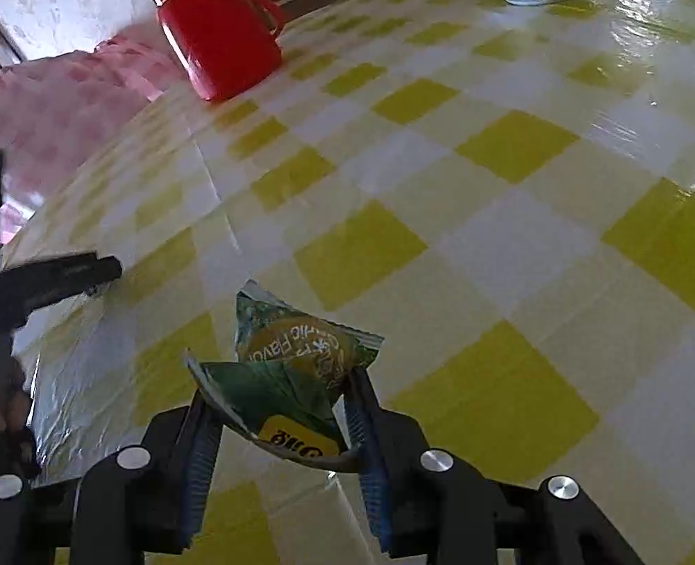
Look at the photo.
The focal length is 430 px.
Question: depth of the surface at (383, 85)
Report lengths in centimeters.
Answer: Around 34.7 centimeters.

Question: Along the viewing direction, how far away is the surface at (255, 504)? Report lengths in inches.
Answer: Around 5.6 inches.

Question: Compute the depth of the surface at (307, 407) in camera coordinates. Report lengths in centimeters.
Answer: Around 9.7 centimeters.

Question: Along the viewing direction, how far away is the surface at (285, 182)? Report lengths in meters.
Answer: Around 0.298 meters.

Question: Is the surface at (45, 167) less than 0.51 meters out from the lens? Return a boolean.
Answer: False

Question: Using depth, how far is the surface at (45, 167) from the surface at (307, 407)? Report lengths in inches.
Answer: Around 47.4 inches.

